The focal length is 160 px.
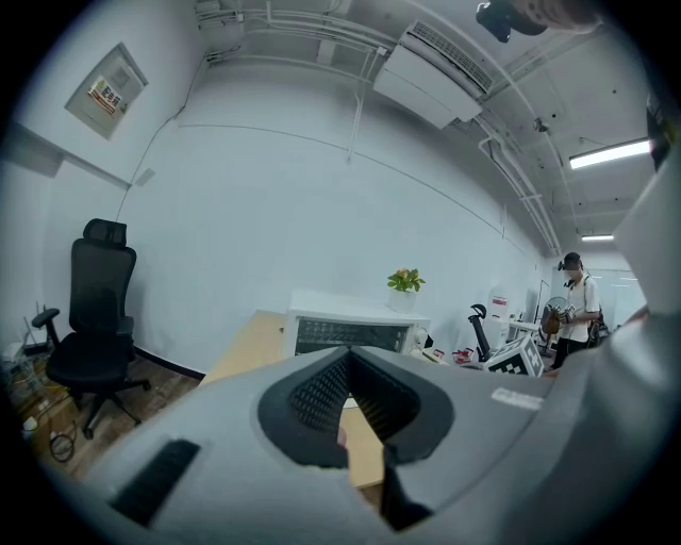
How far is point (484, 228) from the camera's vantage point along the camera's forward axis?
5.603ft

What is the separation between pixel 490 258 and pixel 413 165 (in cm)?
162.5

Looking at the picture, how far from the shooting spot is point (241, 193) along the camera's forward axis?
983 millimetres

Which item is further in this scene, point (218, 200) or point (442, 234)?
point (442, 234)

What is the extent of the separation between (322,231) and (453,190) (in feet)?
5.217

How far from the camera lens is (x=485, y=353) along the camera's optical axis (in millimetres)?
1079

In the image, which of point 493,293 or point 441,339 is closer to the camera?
point 441,339

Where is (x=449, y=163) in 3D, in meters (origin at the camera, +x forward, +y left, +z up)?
(1.506, -1.253, 1.278)

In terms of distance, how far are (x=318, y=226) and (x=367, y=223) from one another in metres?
0.392

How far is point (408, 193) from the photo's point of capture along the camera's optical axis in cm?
134.9

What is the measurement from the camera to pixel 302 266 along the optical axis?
1127 millimetres

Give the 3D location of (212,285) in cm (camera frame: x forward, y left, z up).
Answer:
(95.3, 94.0, -11.1)

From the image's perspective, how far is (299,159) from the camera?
108.6 cm

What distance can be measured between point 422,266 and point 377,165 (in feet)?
3.310

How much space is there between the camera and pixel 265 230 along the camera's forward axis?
3.436 feet

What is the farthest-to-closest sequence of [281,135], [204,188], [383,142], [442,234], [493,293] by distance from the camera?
[493,293]
[442,234]
[383,142]
[281,135]
[204,188]

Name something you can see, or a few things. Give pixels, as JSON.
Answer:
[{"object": "oven", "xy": [358, 332]}, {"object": "person", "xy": [578, 306]}]

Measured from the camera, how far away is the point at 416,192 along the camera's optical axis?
54.13 inches
